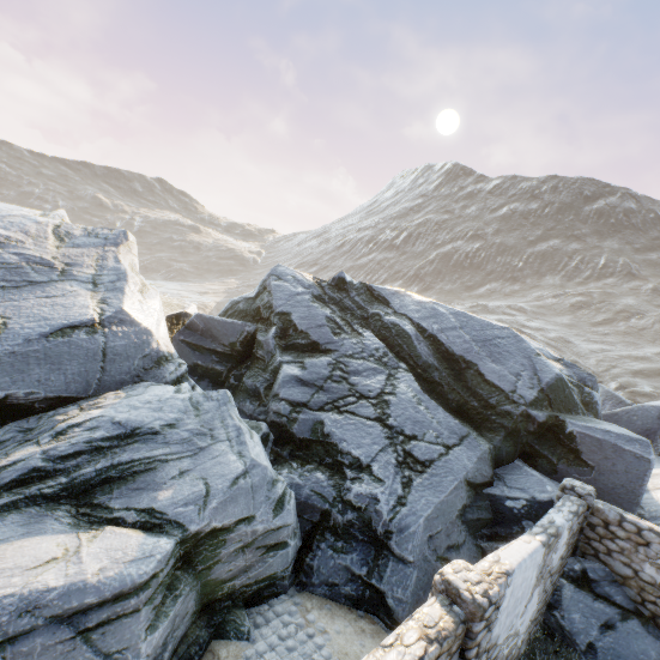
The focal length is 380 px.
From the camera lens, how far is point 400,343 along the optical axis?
1365cm

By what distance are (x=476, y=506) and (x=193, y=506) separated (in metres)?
7.52

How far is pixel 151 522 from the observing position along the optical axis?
635cm

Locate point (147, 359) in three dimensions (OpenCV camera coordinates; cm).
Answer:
(-513, 88, 1098)

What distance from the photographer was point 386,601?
26.0 ft

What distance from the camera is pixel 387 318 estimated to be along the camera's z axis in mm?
14333

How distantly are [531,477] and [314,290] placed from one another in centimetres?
982

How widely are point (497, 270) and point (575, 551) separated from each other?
72.8 m

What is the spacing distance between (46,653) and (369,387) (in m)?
8.53

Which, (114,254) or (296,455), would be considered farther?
(114,254)

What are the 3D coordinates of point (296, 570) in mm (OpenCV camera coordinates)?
(-760, 5553, 8624)

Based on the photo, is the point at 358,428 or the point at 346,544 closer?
the point at 346,544

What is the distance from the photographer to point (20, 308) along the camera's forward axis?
396 inches

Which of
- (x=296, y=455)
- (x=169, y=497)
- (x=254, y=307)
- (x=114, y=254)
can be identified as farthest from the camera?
(x=254, y=307)

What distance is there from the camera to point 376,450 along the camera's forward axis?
31.2 feet

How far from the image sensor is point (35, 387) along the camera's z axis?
864 centimetres

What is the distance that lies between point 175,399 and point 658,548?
11.4 m

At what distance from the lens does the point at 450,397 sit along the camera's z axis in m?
12.6

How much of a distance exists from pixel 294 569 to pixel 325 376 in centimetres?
511

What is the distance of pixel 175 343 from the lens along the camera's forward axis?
594 inches

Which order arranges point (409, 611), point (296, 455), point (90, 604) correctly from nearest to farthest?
point (90, 604) → point (409, 611) → point (296, 455)

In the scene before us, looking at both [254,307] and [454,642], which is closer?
[454,642]

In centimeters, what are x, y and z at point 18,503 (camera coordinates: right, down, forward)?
(-521, 293, 648)
